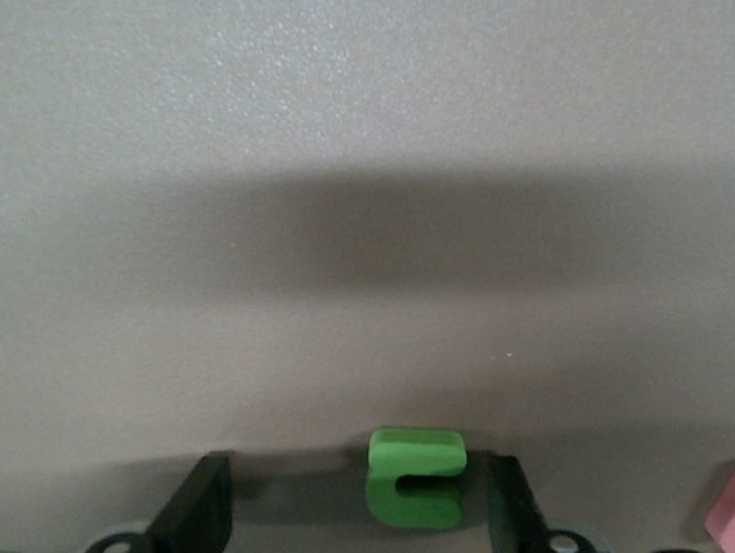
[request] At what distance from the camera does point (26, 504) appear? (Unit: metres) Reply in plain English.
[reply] The depth is 0.158 m.
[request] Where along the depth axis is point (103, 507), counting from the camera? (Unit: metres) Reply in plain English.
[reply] It's 0.158 m away.
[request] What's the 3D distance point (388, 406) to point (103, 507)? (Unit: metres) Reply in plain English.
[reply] approx 0.079 m
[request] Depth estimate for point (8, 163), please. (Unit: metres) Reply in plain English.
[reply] The camera is 0.138 m from point (8, 163).
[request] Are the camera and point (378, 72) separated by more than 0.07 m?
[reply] Yep
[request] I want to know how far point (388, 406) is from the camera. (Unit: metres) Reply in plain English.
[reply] Around 0.150 m.
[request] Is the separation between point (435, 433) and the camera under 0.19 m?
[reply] Yep
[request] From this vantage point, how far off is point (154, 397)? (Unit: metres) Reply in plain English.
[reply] The depth is 0.150 m.
